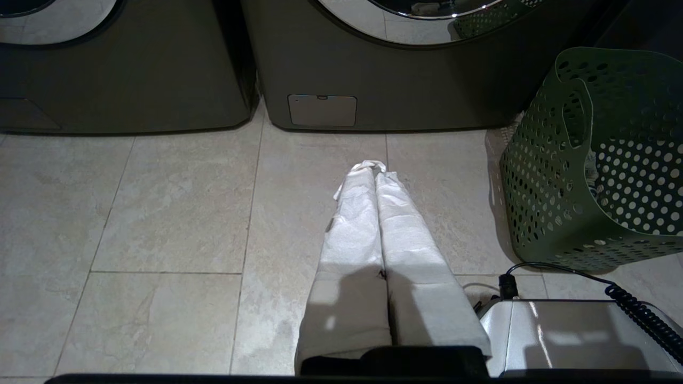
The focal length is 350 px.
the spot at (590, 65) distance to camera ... 67.5 centimetres.
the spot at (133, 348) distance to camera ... 67.1 centimetres.
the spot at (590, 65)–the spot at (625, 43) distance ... 8.8 centimetres.
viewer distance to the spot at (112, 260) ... 75.1 centimetres.
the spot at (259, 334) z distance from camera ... 68.9 centimetres.
